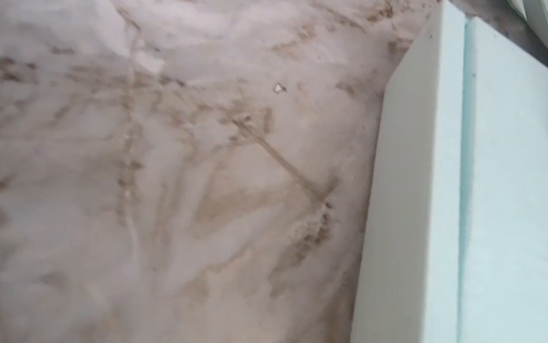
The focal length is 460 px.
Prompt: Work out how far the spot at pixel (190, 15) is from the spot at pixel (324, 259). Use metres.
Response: about 0.078 m

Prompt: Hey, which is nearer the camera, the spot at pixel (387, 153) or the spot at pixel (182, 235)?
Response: the spot at pixel (182, 235)

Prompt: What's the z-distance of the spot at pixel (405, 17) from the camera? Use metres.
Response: about 0.190 m

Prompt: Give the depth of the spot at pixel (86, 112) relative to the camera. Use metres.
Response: about 0.124 m

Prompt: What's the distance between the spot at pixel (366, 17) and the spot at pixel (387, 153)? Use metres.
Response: about 0.063 m

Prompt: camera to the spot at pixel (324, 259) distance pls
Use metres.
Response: about 0.130 m

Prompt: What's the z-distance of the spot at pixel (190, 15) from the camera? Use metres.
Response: about 0.149 m

